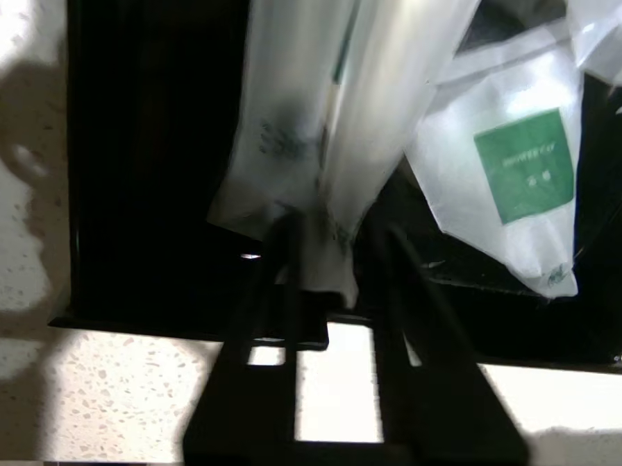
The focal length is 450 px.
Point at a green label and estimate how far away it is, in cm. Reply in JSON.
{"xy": [522, 149], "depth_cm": 13.6}
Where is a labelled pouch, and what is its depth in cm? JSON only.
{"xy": [494, 147], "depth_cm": 13.7}
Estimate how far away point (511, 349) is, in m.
0.170
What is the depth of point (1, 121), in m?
0.147
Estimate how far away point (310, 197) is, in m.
0.146
